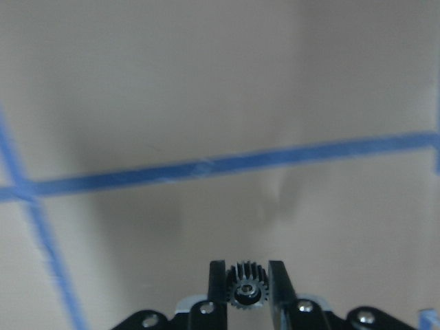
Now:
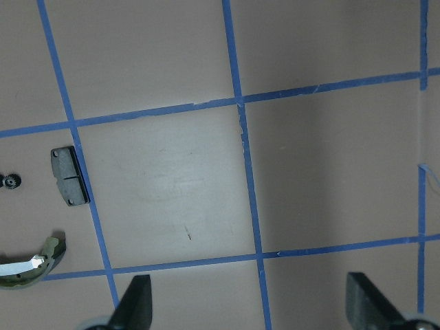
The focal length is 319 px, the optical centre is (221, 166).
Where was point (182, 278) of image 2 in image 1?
out of view
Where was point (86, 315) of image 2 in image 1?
out of view
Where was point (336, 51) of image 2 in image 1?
out of view
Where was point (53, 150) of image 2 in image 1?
out of view
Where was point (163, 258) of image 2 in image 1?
out of view
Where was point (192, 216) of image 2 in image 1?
out of view
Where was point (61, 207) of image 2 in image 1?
out of view
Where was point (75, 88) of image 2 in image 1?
out of view
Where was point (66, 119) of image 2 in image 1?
out of view
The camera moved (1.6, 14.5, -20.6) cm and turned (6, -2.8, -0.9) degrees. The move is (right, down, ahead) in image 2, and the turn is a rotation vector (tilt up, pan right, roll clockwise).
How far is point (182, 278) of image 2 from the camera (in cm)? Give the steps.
In image 1: out of view, so can't triangulate
Depth ≈ 50.8 cm
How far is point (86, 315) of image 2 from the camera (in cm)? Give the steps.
In image 1: out of view, so can't triangulate
Depth ≈ 53.4 cm
